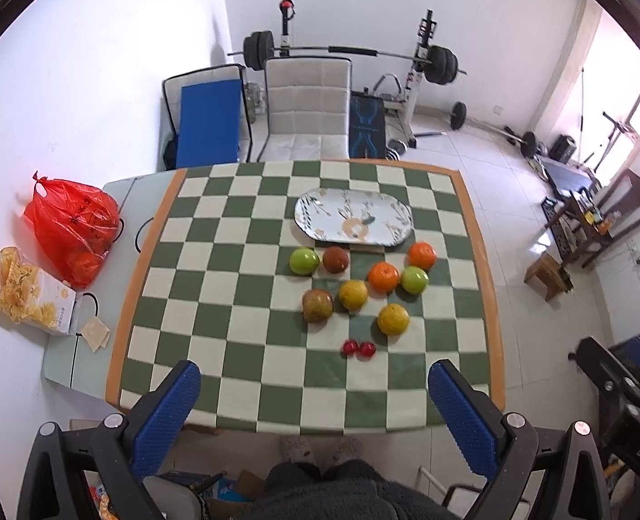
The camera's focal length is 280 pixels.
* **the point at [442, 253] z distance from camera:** 625 millimeters
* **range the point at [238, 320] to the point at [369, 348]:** 264 millimeters
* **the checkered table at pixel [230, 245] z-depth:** 622 millimeters
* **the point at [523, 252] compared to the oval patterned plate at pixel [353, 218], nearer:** The oval patterned plate at pixel [353, 218]
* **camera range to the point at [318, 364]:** 493 millimeters
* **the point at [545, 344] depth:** 1206 millimeters
